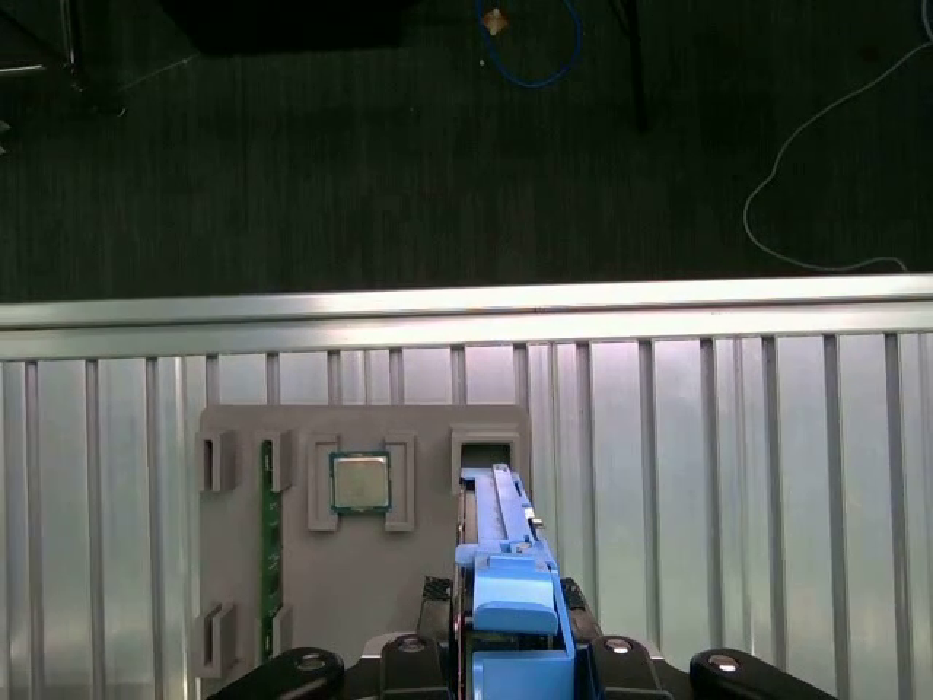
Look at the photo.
Q1. Grasp planning: width of the processor chip at x=357, y=481 in metres?
A1. 0.036

Q2. i need the depth for the green memory stick at x=267, y=531
(Unit: metres)
A2. 0.340

Q3. Give me the depth of the processor chip at x=357, y=481. (Unit: metres)
A3. 0.347

Q4. Give me the range from the camera to the fixture at x=363, y=584. (Unit: metres)
A4. 0.357

